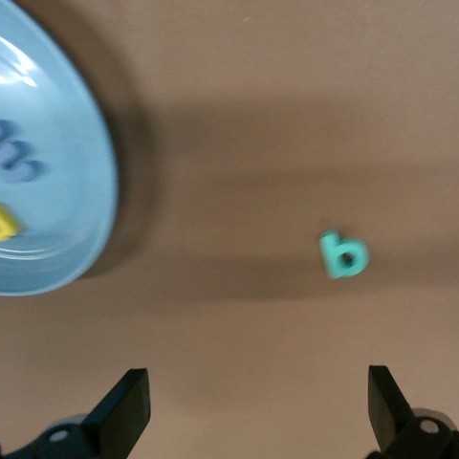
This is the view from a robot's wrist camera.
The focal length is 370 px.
how far away is the blue plate @ (60, 238) from the camera in this shot
I need it in meters. Just the number.

0.250

I need to point straight at the blue plate @ (60, 238). How much left/right, how much up/down? I need it in meters.

left by 0.142; up by 0.051

